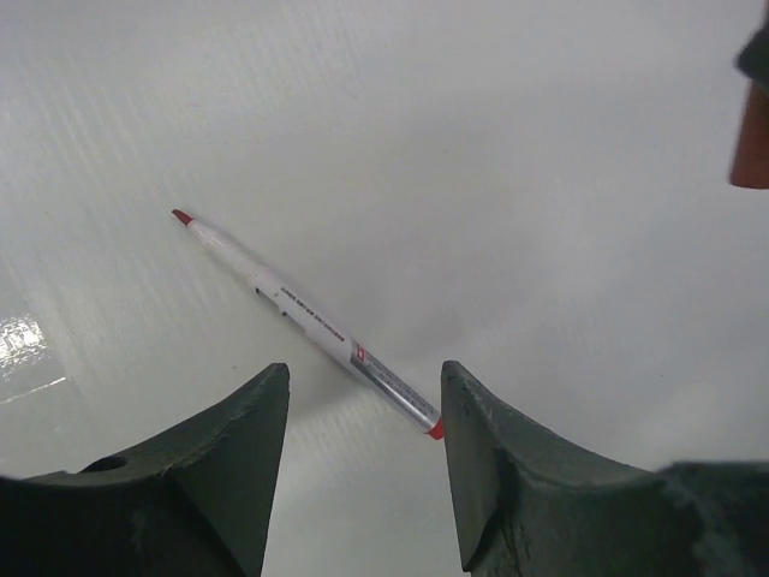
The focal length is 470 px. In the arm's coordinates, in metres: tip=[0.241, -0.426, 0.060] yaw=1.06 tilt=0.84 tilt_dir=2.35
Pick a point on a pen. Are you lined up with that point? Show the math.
Pen: at (266, 283)
Spot straight below the gripper: (341, 354)
Error right in the picture ≈ -0.029 m
Error up in the picture ≈ 0.027 m
Picture right, in the arm's axes = (cos(yaw), sin(yaw)) = (cos(1.06), sin(1.06)) = (0.489, 0.872)
Picture up, in the arm's axes = (-sin(yaw), cos(yaw)) = (-0.872, 0.489)
Move = error right × picture right + error up × picture up = -0.029 × (0.489, 0.872) + 0.027 × (-0.872, 0.489) = (-0.038, -0.012) m
Goal = tip + move = (0.241, -0.426) + (-0.038, -0.012) = (0.203, -0.438) m
Length of the move = √((-0.038)² + (-0.012)²) = 0.040 m
Lined up (within 0.02 m)? 0.040 ≥ 0.02, so no
